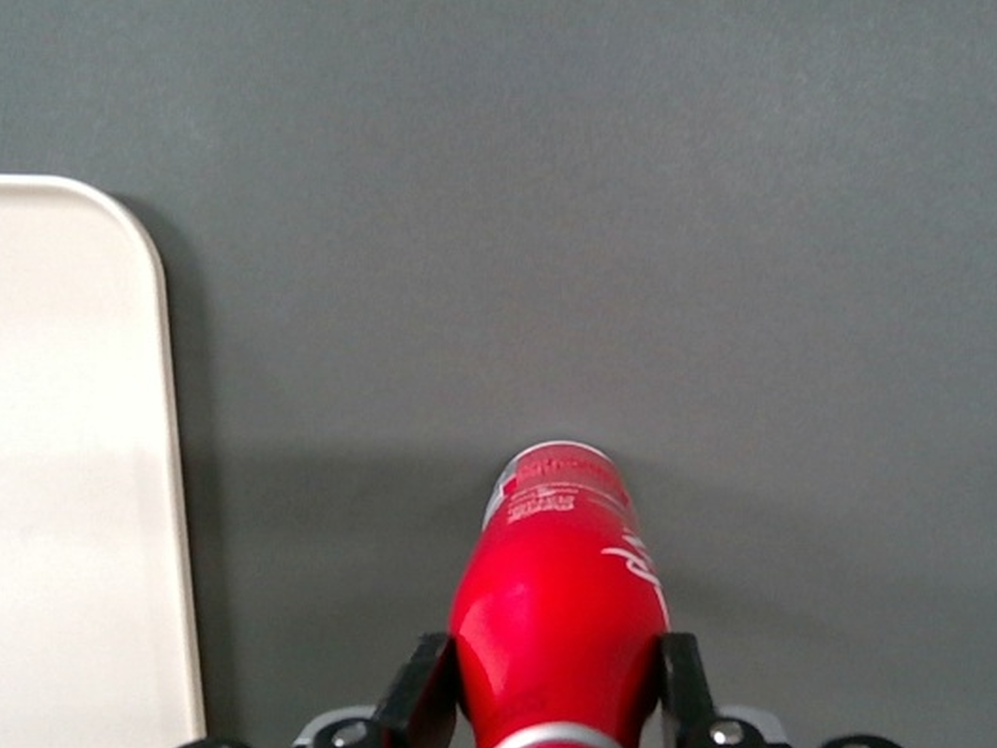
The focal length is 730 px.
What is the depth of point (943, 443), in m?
0.271
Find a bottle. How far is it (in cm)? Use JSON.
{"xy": [556, 617], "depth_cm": 13.9}
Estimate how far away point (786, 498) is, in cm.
27.4
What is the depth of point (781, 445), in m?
0.271
